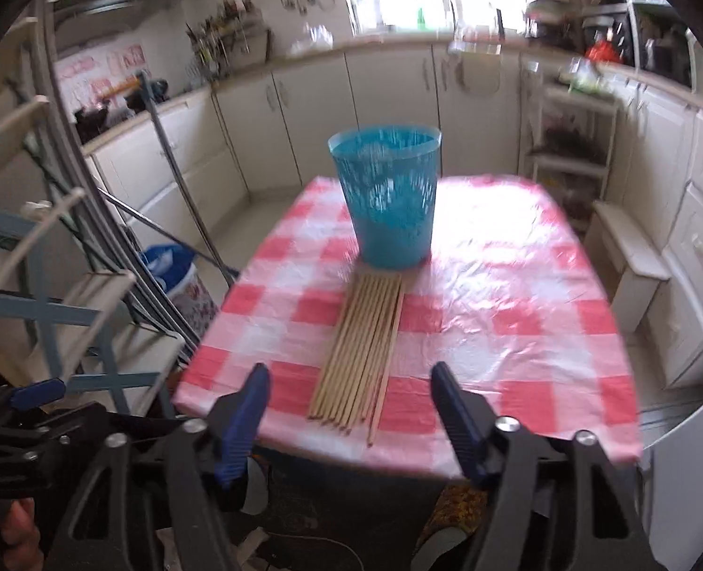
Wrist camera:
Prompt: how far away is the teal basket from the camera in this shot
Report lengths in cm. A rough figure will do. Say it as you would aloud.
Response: Twenty-nine centimetres.

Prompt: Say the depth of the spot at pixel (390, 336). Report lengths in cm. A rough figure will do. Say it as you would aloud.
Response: Twenty-eight centimetres.

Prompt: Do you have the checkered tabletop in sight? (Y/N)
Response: Y.

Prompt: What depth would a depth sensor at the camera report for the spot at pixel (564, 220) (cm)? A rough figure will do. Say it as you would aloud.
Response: Thirty-five centimetres.

